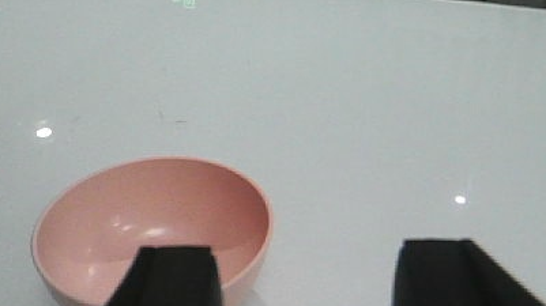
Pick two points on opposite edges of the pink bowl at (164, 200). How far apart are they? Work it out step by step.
Physical size ≈ 13.5 cm
Edges: (31, 245), (269, 231)
Size in the image = √((269 - 31)² + (245 - 231)²) = 238 px
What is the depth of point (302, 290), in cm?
42.5
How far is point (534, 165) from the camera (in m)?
0.555
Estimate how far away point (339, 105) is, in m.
0.633
